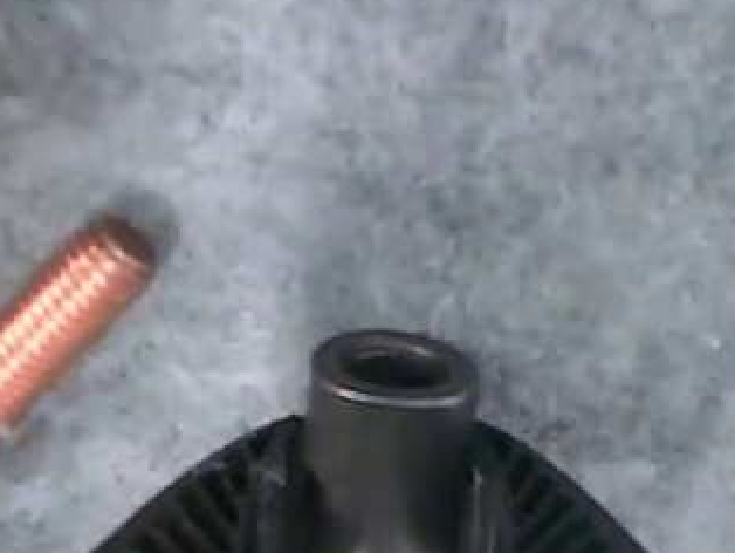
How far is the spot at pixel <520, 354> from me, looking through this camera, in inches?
approximately 5 inches
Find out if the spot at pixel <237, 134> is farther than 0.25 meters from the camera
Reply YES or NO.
NO
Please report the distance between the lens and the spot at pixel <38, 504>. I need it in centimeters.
approximately 13 centimeters
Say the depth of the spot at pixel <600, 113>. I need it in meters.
approximately 0.11 meters
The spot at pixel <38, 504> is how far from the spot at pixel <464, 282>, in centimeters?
approximately 6 centimeters
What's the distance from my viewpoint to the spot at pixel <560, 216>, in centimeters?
approximately 12 centimeters
